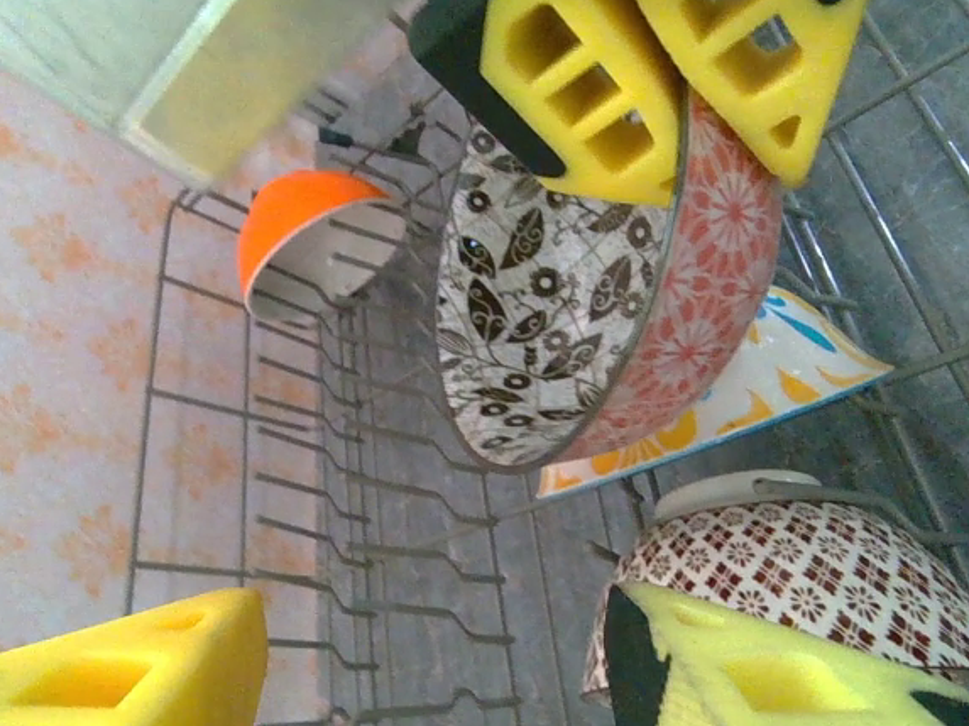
How far to the side of the end effector does the bright orange bowl @ <301, 220> lie? Reply in plain English. Answer: The lateral move that lines the hand up with the bright orange bowl @ <301, 220> is 72 mm to the left.
What advance is still needed to bring the fingertips level with the mauve patterned bowl @ <810, 566>? Reply in plain English. Answer: Along where the gripper points, the separation between its tips and the mauve patterned bowl @ <810, 566> is 60 mm.
Horizontal alignment with the mauve patterned bowl @ <810, 566> requires moving which way, left or right? Reply in plain English. Answer: With the gripper as reference, the mauve patterned bowl @ <810, 566> sits to the right.
How far ahead, along the approach direction, is the orange-and-blue floral bowl @ <785, 386> from the gripper fingers? Reply in plain English. Answer: The fingertips would come level with the orange-and-blue floral bowl @ <785, 386> after a forward move of 92 mm.
The orange-and-blue floral bowl @ <785, 386> left of the gripper? Answer yes or no. Answer: no
how far in front of the tool tip is the bright orange bowl @ <301, 220>, along the approach
Reply in plain English. Answer: Along the tool axis, the bright orange bowl @ <301, 220> sits beyond the tool tip by 298 mm.
